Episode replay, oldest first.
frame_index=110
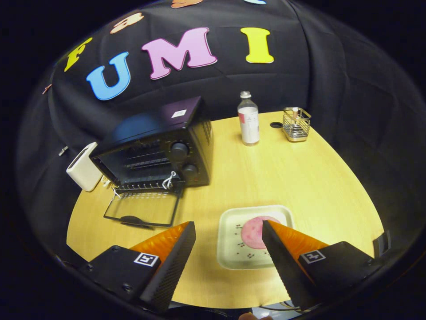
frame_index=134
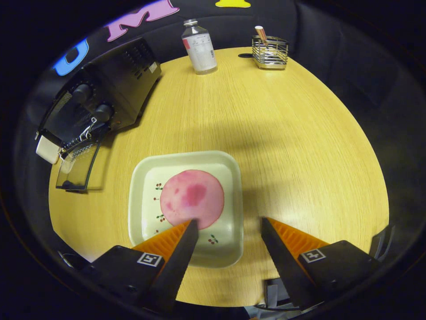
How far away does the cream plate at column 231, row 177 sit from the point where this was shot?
17.7 cm
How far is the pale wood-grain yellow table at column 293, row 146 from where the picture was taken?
17.3 cm
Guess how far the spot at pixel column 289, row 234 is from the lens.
9.6 cm
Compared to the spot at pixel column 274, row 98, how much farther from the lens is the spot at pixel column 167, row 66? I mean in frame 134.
19.2 cm
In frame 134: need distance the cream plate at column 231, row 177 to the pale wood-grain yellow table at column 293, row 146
9.7 cm
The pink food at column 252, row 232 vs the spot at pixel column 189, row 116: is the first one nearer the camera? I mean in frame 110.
Yes
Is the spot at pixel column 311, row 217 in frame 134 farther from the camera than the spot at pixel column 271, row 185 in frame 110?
No
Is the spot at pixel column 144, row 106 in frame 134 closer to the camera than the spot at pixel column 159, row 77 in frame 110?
Yes
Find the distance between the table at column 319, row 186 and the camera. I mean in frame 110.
28.8 cm
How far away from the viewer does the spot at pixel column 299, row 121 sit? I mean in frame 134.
18.5 cm
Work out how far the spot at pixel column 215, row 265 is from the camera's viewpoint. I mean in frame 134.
12.5 cm
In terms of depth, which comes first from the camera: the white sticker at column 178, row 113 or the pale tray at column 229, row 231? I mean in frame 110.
The pale tray
